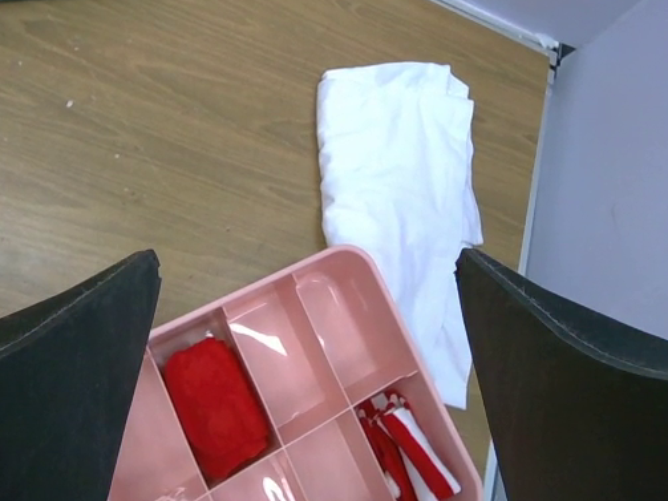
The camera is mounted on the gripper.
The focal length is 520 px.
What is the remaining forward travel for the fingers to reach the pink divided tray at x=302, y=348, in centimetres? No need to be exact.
11 cm.
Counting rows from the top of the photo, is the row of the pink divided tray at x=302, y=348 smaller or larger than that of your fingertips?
Larger.
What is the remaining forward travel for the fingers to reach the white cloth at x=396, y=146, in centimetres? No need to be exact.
29 cm.
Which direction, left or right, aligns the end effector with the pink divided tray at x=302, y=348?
Left.
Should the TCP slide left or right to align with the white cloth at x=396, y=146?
Right.
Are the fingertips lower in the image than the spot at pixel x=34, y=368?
No.
